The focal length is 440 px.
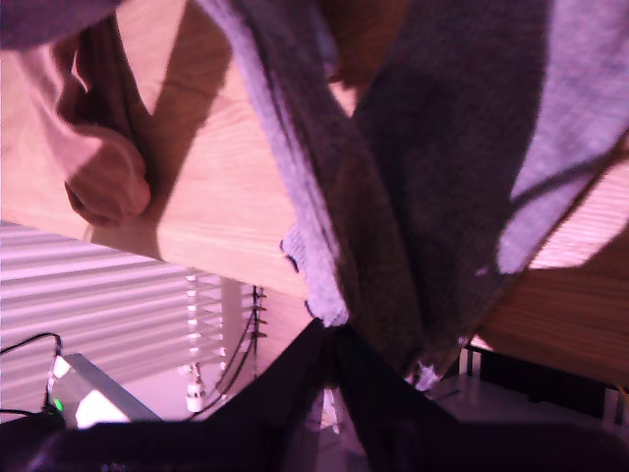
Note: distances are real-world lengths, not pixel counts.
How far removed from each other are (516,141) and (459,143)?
0.056ft

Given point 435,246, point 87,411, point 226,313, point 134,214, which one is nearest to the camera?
point 435,246

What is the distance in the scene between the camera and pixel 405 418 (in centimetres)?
7.8

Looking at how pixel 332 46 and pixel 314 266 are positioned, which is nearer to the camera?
pixel 314 266

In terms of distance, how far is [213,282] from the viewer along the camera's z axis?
1.400m

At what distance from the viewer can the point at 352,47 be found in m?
0.175

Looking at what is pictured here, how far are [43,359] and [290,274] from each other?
1.047m

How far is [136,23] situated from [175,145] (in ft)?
0.319

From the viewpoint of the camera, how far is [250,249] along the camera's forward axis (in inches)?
9.24

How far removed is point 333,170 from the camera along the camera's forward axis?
4.94 inches

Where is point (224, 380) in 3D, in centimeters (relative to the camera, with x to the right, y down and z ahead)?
(-31.4, 46.1, 145.2)

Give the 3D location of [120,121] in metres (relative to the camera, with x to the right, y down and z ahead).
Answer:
(-0.142, -0.083, 0.317)

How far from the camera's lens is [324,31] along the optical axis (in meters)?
0.172

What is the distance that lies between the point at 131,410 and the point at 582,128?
0.409 metres

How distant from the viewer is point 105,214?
0.303m

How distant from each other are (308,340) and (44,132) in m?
0.285

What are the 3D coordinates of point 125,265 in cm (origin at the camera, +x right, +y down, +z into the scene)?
(-50.9, 7.1, 116.1)

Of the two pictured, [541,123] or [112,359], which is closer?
[541,123]

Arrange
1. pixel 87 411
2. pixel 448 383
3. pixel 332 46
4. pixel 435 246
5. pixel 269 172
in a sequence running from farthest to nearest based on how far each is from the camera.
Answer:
pixel 448 383 > pixel 87 411 > pixel 269 172 > pixel 332 46 > pixel 435 246

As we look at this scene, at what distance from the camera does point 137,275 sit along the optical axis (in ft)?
3.886

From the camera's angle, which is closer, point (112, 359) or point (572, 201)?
point (572, 201)

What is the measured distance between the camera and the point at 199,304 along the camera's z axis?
4.424ft

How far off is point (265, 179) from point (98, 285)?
1041mm
